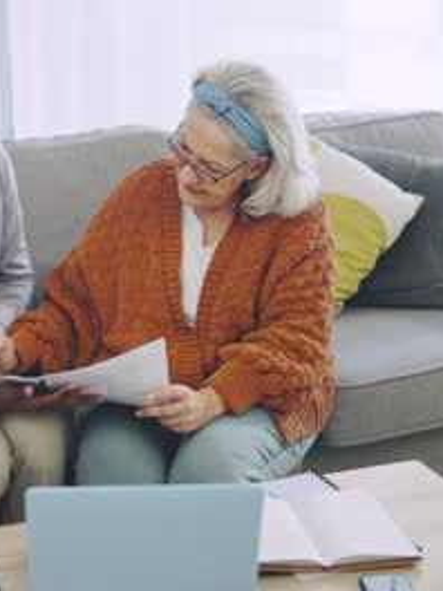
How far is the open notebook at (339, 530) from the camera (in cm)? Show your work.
Opposite edges: (258, 560), (421, 550)
Actual span ≈ 21.6 cm
Apparent span = √((421 - 258)² + (560 - 550)²) = 163 px
Focal length ≈ 1020 px
Depth = focal length × actual span / apparent span = 1020 × 21.6 / 163 = 135.2 cm
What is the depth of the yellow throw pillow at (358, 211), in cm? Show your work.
Opposite edges: (313, 135), (341, 310)
Actual span ≈ 39.6 cm
Apparent span = √((341 - 313)² + (310 - 135)²) = 177 px
Depth = focal length × actual span / apparent span = 1020 × 39.6 / 177 = 228.2 cm
